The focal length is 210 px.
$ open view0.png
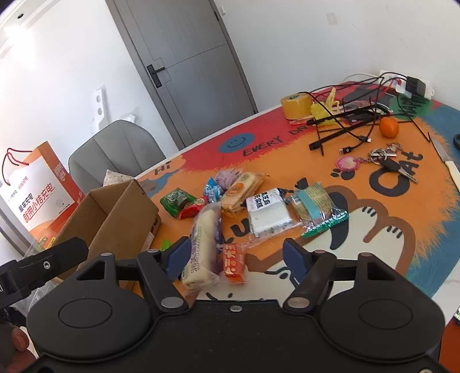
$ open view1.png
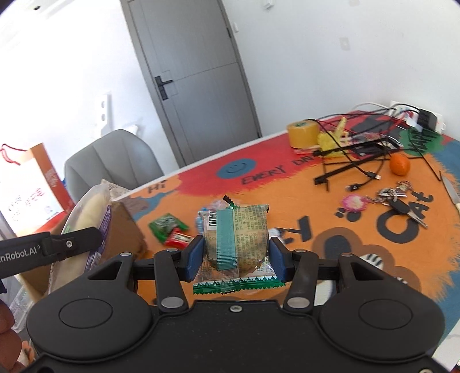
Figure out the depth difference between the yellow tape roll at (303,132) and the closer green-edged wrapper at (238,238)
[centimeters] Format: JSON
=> {"value_cm": 34.5}
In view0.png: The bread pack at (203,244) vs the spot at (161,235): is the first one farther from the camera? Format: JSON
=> {"value": false}
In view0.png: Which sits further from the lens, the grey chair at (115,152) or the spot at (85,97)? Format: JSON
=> {"value": "spot at (85,97)"}
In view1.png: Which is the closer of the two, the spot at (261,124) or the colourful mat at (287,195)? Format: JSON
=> {"value": "colourful mat at (287,195)"}
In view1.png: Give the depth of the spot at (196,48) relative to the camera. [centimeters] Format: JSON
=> {"value_cm": 159.1}
